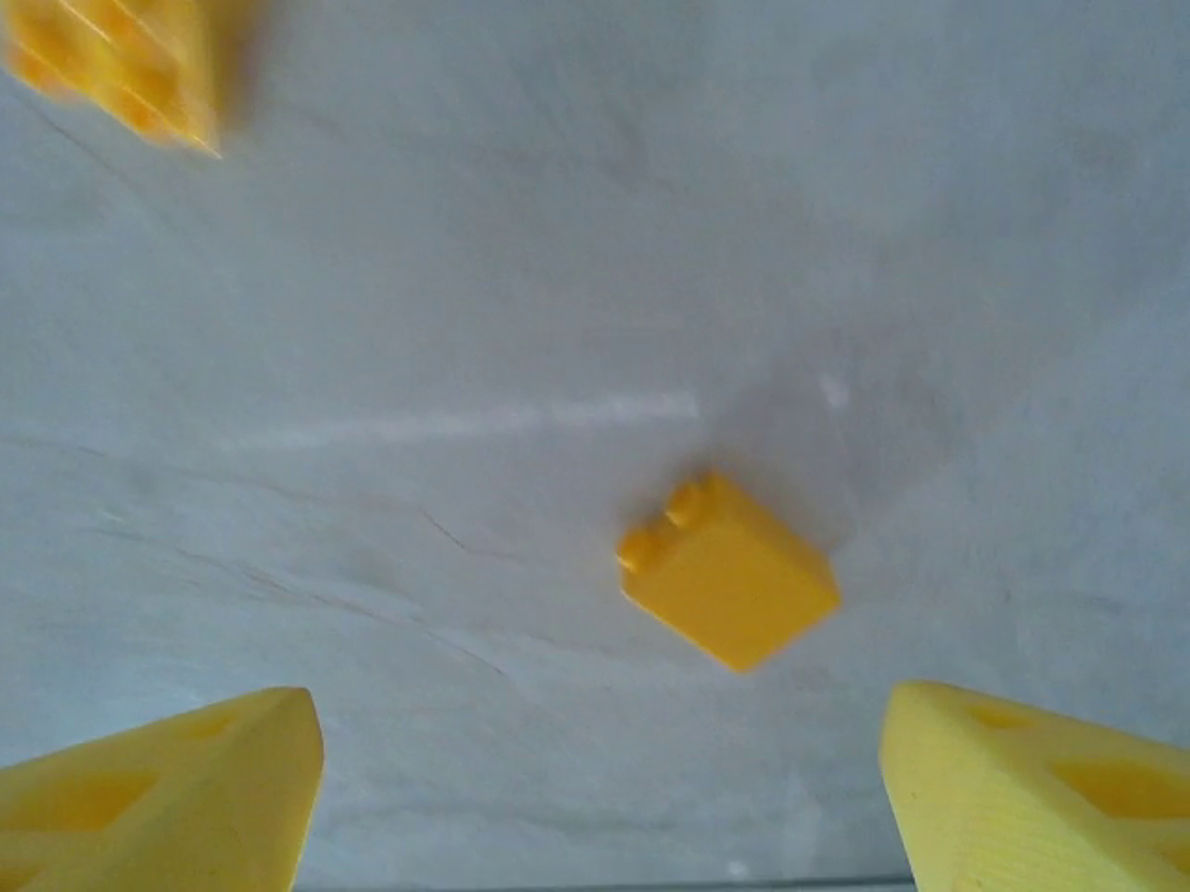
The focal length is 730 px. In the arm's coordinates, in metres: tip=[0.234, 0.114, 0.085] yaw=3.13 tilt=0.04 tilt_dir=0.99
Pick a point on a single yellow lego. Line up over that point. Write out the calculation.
Single yellow lego: pixel (727, 567)
Spot straight below the gripper: (602, 445)
Gap right in the picture ~ 0.027 m
Gap up in the picture ~ -0.023 m
Picture right, in the arm's axes = (cos(yaw), sin(yaw)) = (cos(3.13), sin(3.13)) = (-1.000, 0.012)
Picture up, in the arm's axes = (-sin(yaw), cos(yaw)) = (-0.012, -1.000)
Move = gap right * picture right + gap up * picture up = 0.027 * (-1.000, 0.012) + (-0.023) * (-0.012, -1.000) = (-0.027, 0.023) m
Target = tip + move = (0.234, 0.114) + (-0.027, 0.023) = (0.207, 0.137) m
Distance to move = sqrt((-0.027)**2 + 0.023**2) = 0.035 m
Lined up before moving (within 0.02 m)? 0.035 >= 0.02, so no
